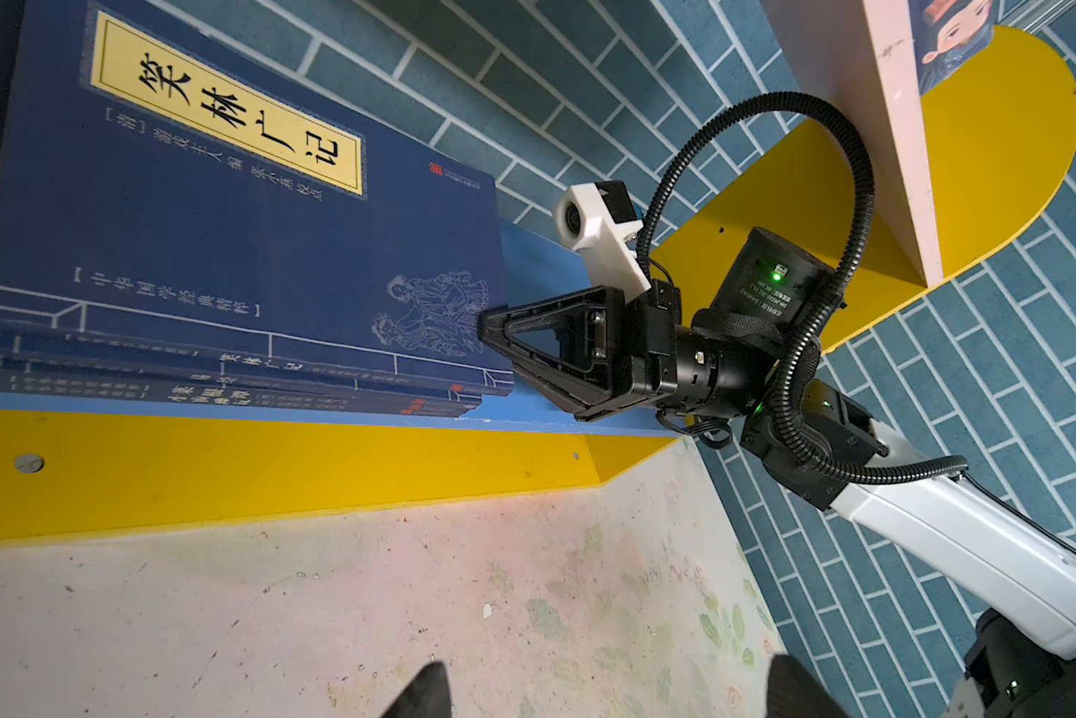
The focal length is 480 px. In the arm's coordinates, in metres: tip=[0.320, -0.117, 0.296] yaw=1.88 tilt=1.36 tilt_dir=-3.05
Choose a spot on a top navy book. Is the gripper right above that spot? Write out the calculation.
Top navy book: at (211, 212)
Spot straight below the gripper: below the picture
Offset right in the picture ≈ -0.120 m
Offset up in the picture ≈ 0.148 m
Picture right, in the arm's axes = (cos(yaw), sin(yaw)) = (cos(1.88), sin(1.88)) = (-0.304, 0.953)
Picture up, in the arm's axes = (-sin(yaw), cos(yaw)) = (-0.953, -0.304)
Move = offset right × picture right + offset up × picture up = -0.120 × (-0.304, 0.953) + 0.148 × (-0.953, -0.304) = (-0.105, -0.159) m
Goal = tip + move = (0.320, -0.117) + (-0.105, -0.159) = (0.215, -0.276) m
Length of the move = √((-0.105)² + (-0.159)²) = 0.191 m
Lined up (within 0.02 m)? 0.191 ≥ 0.02, so no
